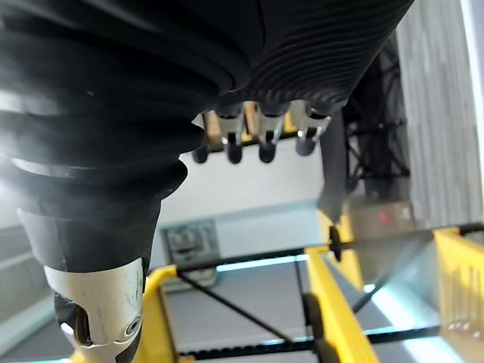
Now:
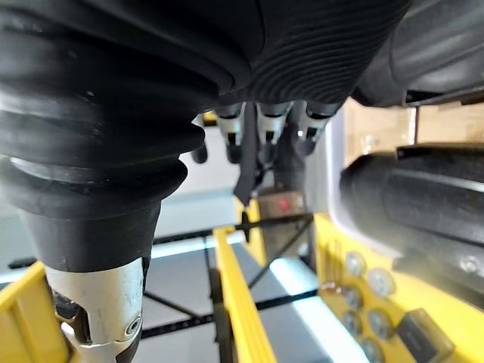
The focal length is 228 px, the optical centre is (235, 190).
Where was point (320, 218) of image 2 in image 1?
[444, 236]
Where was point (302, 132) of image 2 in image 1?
on the gripper
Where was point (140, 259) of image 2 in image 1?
on the gripper
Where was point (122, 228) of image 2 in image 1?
on the gripper
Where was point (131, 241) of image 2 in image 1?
on the gripper
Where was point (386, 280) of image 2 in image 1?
out of view
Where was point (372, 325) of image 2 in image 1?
out of view
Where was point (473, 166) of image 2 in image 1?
out of view
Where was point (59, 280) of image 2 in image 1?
on the gripper
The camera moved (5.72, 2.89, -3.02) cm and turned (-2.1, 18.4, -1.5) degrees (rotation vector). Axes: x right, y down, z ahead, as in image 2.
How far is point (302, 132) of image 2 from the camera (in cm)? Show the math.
In image 1: it moves with the camera, so can't triangulate
Estimated depth: about 15.0 cm
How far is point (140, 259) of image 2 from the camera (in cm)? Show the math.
In image 1: it moves with the camera, so can't triangulate
Estimated depth: about 7.2 cm
